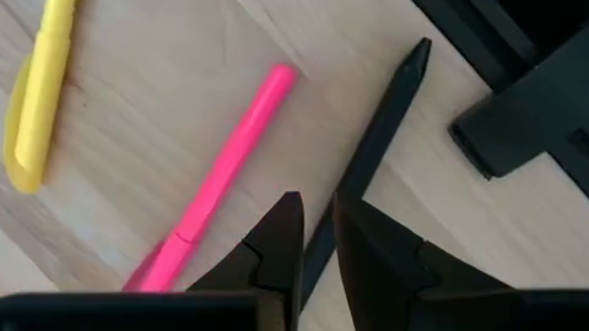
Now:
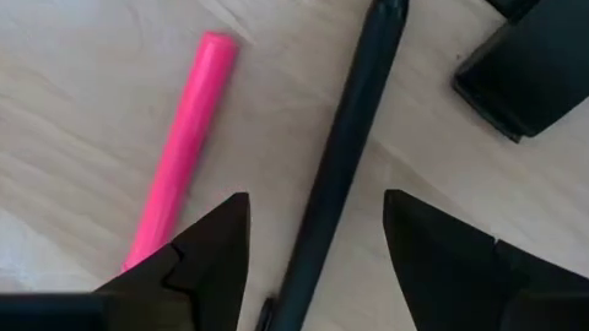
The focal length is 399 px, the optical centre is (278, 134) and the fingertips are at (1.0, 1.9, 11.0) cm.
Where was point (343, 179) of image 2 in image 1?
[360, 187]
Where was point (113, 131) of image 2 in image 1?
[184, 125]
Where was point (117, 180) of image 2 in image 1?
[179, 164]
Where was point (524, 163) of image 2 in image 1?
[492, 196]
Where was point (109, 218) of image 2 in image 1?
[165, 192]
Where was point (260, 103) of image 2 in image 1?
[305, 121]
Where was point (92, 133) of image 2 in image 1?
[168, 123]
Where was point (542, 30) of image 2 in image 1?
[516, 103]
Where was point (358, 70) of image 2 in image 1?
[383, 110]
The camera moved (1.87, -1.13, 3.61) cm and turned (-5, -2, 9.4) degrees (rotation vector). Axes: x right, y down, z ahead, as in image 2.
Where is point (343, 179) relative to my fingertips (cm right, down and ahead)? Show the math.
Same point in image 1: (360, 187)
Lens distortion: small
Without the rotation = (360, 187) rotated by (5, 2, -9.4) degrees = (379, 137)
Parallax in y = 137 − 179 = -42 px
Pixels from centre = 137 − 134 = 3 px
Depth = (focal length × move down − pixels from centre × move ahead) / parallax = (399 × (-1.13) − 3 × 3.61) / (-42) = (-450.87 − 10.83) / (-42) = -461.7 / (-42) = 11.0 cm
Right of the camera = (x − centre x) × depth / focal length = (343 − 278) × 11.0 / 399 = 1.8 cm
Down from the camera = (y − centre y) × depth / focal length = (179 − 134) × 11.0 / 399 = 1.2 cm
From the fingertips = (right, down, depth) − fingertips = (1.8, 1.2, 11.0) − (1.0, 1.9, 11.0) = (0.8, -0.7, 0.0) cm
Between the fingers? yes
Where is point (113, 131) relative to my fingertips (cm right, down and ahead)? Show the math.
Same point in image 1: (184, 125)
Lens distortion: small
Without the rotation = (184, 125) rotated by (5, 2, -9.4) degrees = (195, 105)
Parallax in x = 195 − 113 = 82 px
Pixels from centre = 195 − 278 = -83 px
Depth = (focal length × move right − pixels from centre × move ahead) / parallax = (399 × 1.87 − (-83) × 3.61) / 82 = (746.13 − (-299.63)) / 82 = 1045.76 / 82 = 12.8 cm
Right of the camera = (x − centre x) × depth / focal length = (113 − 278) × 12.8 / 399 = -5.3 cm
Down from the camera = (y − centre y) × depth / focal length = (131 − 134) × 12.8 / 399 = -0.1 cm
From the fingertips = (right, down, depth) − fingertips = (-5.3, -0.1, 12.8) − (1.0, 1.9, 11.0) = (-6.3, -2.0, 1.8) cm
Between the fingers? no
